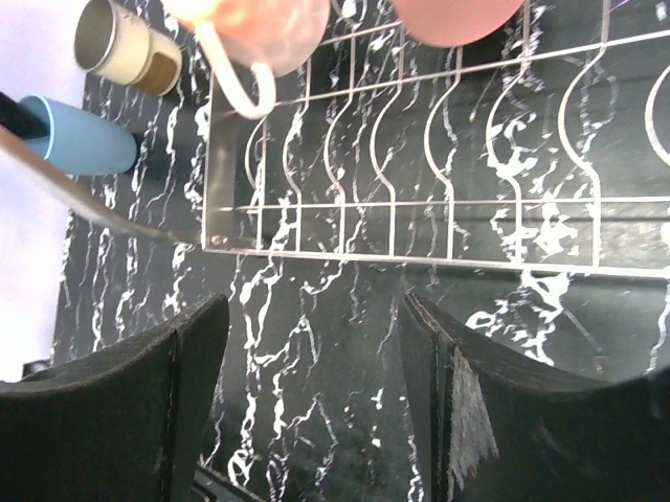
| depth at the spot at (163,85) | 454 millimeters |
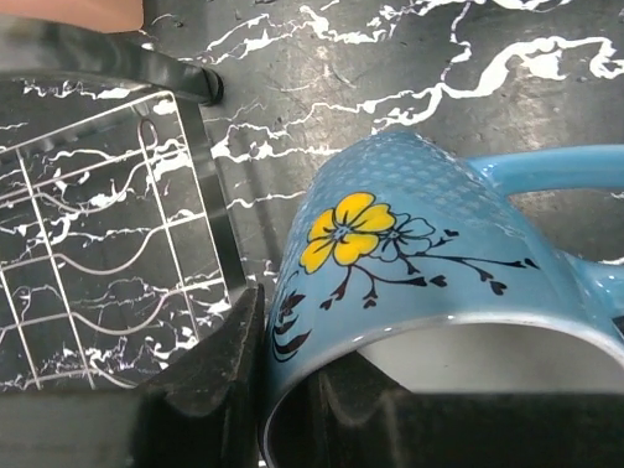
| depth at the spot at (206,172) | 315 millimeters |
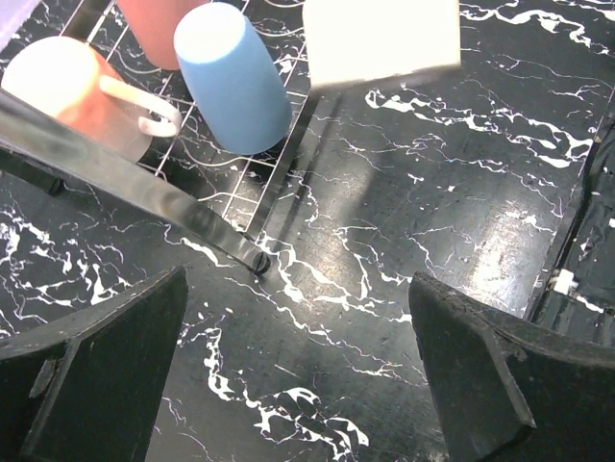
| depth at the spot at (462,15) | 407 millimeters |
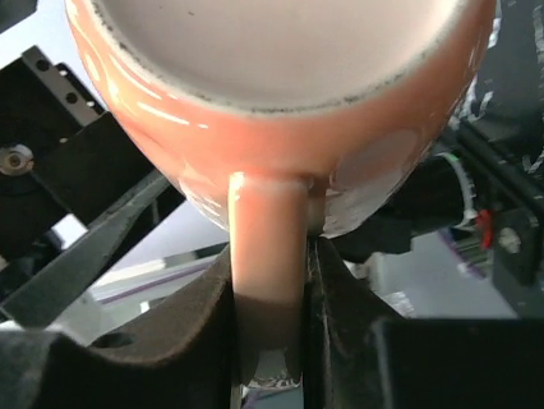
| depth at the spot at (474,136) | 390 millimeters |
